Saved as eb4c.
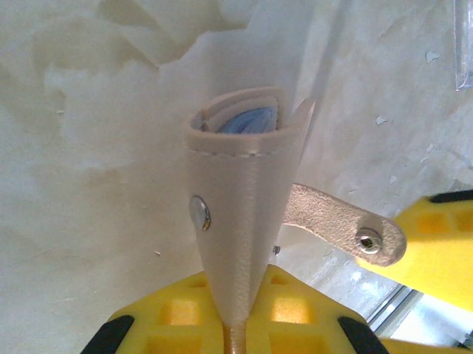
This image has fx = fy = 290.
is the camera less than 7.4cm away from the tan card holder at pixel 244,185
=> Yes
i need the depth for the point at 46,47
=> 7.0cm
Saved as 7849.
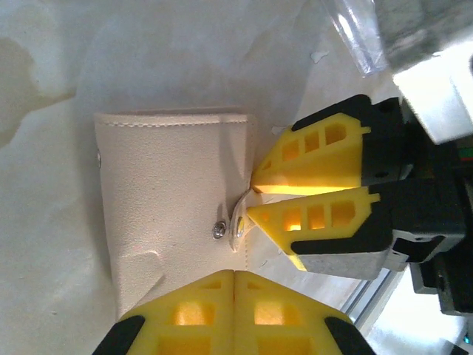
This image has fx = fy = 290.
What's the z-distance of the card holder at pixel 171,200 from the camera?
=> 11.6cm
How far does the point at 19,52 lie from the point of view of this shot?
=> 9.3cm
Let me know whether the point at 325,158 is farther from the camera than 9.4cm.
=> Yes
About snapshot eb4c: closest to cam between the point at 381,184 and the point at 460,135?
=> The point at 381,184
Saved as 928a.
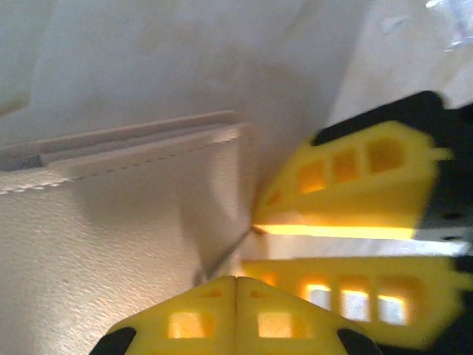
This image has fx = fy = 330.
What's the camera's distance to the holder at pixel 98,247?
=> 8.6cm
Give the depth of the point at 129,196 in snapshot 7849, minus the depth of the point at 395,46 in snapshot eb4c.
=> -4.3cm
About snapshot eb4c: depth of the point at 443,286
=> 12.1cm
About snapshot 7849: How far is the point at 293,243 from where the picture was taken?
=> 12.2cm
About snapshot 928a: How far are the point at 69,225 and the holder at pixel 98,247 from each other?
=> 1.0cm
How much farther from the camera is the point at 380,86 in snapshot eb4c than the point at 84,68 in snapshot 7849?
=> 4.8cm
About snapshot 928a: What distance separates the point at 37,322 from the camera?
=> 8.6cm
